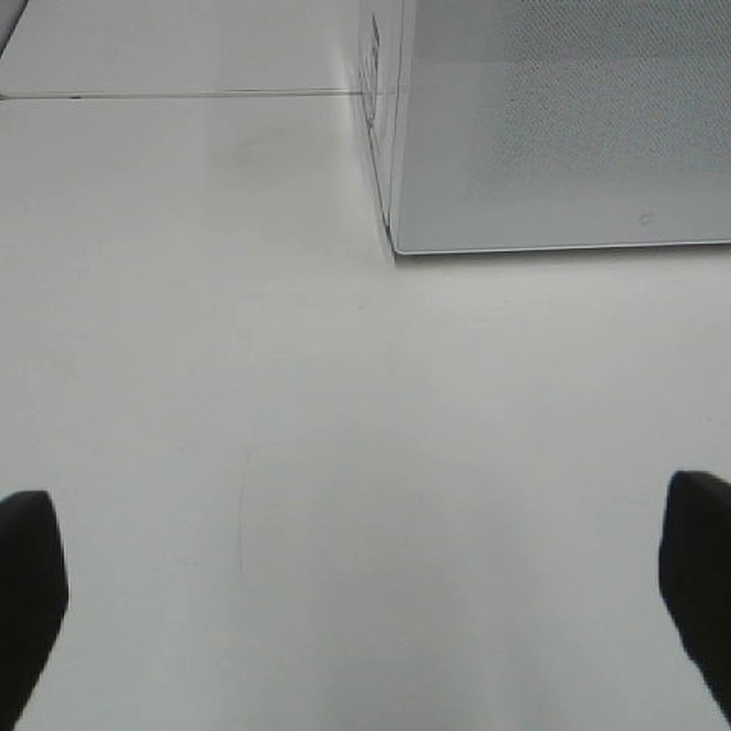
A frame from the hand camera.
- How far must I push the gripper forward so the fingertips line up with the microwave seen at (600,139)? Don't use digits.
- fifteen inches
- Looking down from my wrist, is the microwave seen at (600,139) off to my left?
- no
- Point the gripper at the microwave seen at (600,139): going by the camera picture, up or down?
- up
